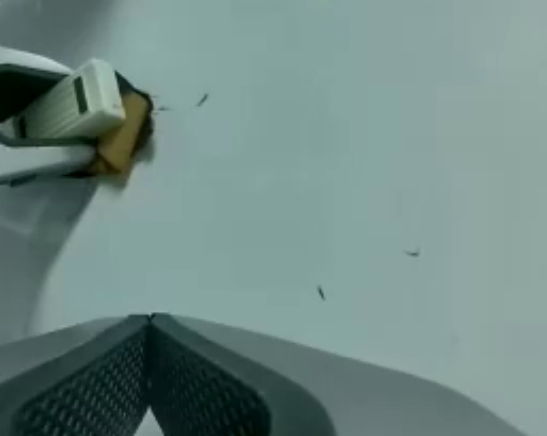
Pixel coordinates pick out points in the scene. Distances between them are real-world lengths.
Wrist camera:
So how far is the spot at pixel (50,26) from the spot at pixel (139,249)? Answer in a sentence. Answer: A string stretched from the spot at pixel (50,26) to the spot at pixel (139,249) would measure 9 inches.
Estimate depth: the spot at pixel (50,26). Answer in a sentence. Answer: The depth of the spot at pixel (50,26) is 9 inches.
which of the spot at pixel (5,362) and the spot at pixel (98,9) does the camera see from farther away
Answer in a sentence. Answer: Depth comparison of the spot at pixel (5,362) and the spot at pixel (98,9): the farther is the spot at pixel (98,9).
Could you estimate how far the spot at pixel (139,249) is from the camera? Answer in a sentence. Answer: The spot at pixel (139,249) has a depth from the camera of 9 inches.
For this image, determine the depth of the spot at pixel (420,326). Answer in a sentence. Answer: Seen from the camera, the spot at pixel (420,326) lies at a depth of 9 inches.
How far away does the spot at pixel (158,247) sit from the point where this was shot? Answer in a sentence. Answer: In this image, the depth of the spot at pixel (158,247) is roughly 9 inches.
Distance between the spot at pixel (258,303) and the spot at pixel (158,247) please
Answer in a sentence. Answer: The distance of the spot at pixel (258,303) from the spot at pixel (158,247) is about 3 inches.
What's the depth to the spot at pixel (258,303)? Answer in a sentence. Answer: The distance between the lens and the spot at pixel (258,303) is 9 inches.
